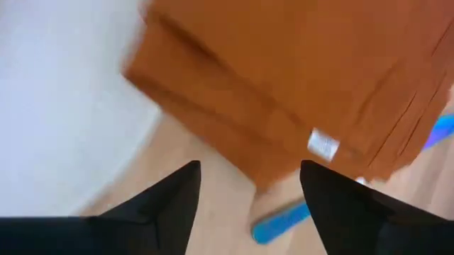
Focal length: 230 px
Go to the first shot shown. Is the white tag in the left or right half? right
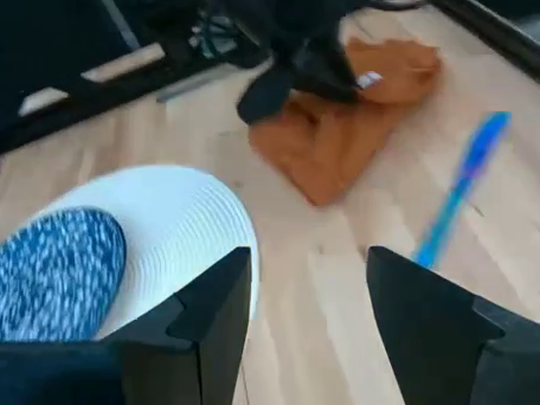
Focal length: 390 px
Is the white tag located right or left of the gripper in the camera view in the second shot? right
